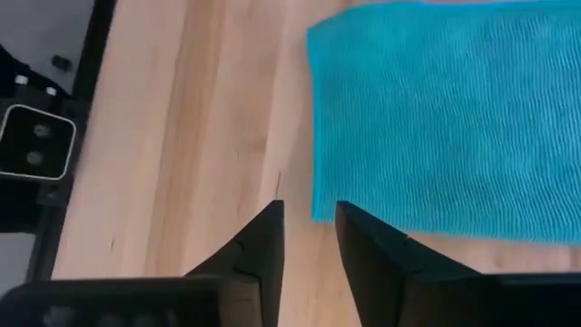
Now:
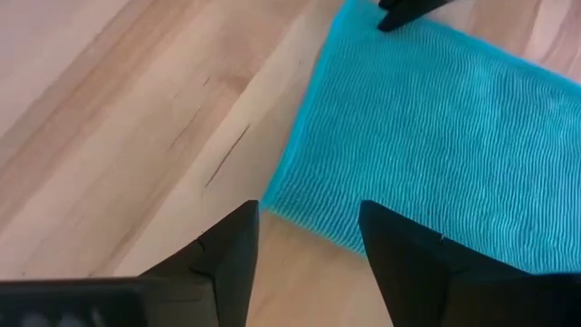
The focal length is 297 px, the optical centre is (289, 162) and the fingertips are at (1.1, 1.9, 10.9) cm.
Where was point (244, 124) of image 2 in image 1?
[277, 174]
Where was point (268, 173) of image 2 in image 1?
[309, 197]
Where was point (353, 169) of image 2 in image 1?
[367, 169]
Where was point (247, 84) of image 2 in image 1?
[266, 142]
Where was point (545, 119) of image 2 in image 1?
[536, 46]
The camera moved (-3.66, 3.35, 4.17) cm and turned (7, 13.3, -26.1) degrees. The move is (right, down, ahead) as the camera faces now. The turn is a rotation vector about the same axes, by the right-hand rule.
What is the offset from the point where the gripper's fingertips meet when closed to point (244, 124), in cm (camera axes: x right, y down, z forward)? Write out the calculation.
Match in image 1: (277, 174)
Lens distortion: small
Corrected for the turn = (277, 174) rotated by (-7, -13.3, 26.1) degrees = (195, 188)
Shift in y = 188 − 124 = 64 px
Pixels from centre = 188 − 162 = 26 px
Depth = (focal length × move down − pixels from centre × move ahead) ÷ shift = (297 × 3.35 − 26 × 4.17) ÷ 64 = (994.95 − 108.42) ÷ 64 = 886.53 ÷ 64 = 13.9 cm
Right of the camera = (x − centre x) × depth ÷ focal length = (244 − 289) × 13.9 ÷ 297 = -2.1 cm
Down from the camera = (y − centre y) × depth ÷ focal length = (124 − 162) × 13.9 ÷ 297 = -1.8 cm
From the fingertips = (right, down, depth) − fingertips = (-2.1, -1.8, 13.9) − (1.1, 1.9, 10.9) = (-3.2, -3.7, 3.0) cm
Between the fingers? no
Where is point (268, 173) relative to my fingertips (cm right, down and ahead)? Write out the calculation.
Match in image 1: (309, 197)
Lens distortion: small
Corrected for the turn = (309, 197) rotated by (-7, -13.3, 26.1) degrees = (215, 224)
Shift in x = 215 − 268 = -53 px
Pixels from centre = 215 − 289 = -74 px
Depth = (focal length × move right − pixels from centre × move ahead) ÷ shift = (297 × (-3.66) − (-74) × 4.17) ÷ (-53) = (-1087.02 − (-308.58)) ÷ (-53) = -778.44 ÷ (-53) = 14.7 cm
Right of the camera = (x − centre x) × depth ÷ focal length = (268 − 289) × 14.7 ÷ 297 = -1.0 cm
Down from the camera = (y − centre y) × depth ÷ focal length = (173 − 162) × 14.7 ÷ 297 = 0.5 cm
From the fingertips = (right, down, depth) − fingertips = (-1.0, 0.5, 14.7) − (1.1, 1.9, 10.9) = (-2.1, -1.4, 3.8) cm
Between the fingers? no
